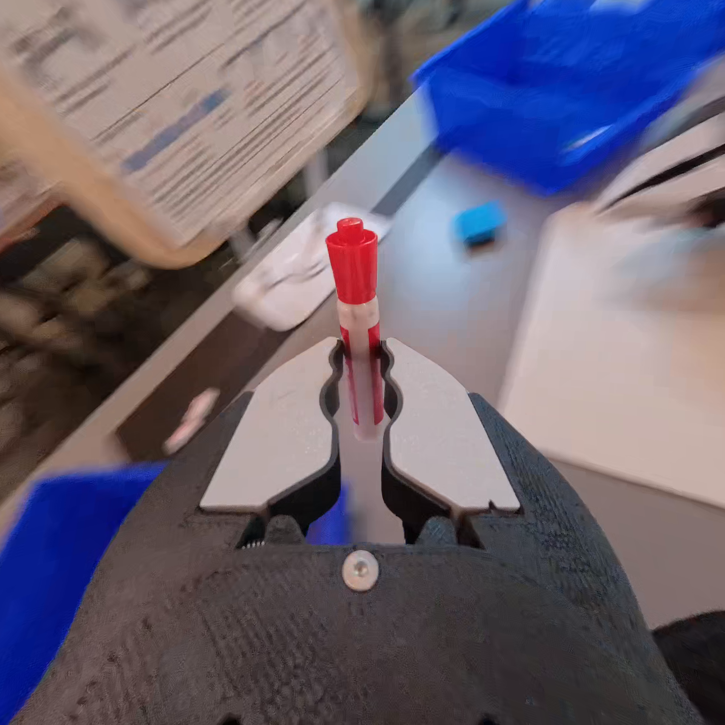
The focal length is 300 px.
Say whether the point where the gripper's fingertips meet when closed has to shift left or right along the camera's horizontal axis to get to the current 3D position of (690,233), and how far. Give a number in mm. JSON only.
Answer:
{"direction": "right", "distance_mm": 356}

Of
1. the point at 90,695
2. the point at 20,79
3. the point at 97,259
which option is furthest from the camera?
the point at 97,259

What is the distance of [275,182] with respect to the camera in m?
0.330

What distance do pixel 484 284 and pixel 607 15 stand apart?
0.412 m

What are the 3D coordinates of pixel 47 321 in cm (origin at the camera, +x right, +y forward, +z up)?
(-214.3, 206.9, 28.1)

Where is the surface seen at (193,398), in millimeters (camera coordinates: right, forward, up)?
(-235, 423, -50)

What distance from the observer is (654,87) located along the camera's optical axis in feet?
1.312

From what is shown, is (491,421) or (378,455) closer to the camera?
(491,421)

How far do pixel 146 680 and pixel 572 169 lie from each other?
20.34 inches

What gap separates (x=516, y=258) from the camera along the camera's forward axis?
0.381 m

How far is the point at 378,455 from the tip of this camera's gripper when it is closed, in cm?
20.1

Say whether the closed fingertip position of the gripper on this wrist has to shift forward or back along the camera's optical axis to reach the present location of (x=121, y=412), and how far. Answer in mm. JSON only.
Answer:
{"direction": "forward", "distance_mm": 304}

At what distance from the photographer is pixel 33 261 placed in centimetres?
116.2

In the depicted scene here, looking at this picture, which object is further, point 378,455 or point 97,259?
point 97,259

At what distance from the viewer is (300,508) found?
0.226 ft

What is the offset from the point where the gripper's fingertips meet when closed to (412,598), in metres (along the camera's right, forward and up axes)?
(0.008, -0.098, -0.045)

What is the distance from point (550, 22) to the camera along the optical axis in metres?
0.463

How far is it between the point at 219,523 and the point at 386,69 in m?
3.399

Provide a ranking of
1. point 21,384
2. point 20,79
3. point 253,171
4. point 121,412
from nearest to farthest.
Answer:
point 20,79 < point 253,171 < point 121,412 < point 21,384

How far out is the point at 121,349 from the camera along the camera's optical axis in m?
1.731

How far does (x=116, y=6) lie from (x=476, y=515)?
407 mm

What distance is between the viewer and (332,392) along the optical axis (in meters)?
0.101

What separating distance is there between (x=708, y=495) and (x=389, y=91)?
9.502 ft

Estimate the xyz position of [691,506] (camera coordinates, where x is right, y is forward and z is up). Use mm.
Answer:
(250, 231, -109)

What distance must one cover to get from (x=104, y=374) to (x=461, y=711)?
7.120 feet

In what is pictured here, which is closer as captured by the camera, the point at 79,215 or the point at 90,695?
the point at 90,695

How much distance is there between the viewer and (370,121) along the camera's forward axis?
212.7 cm
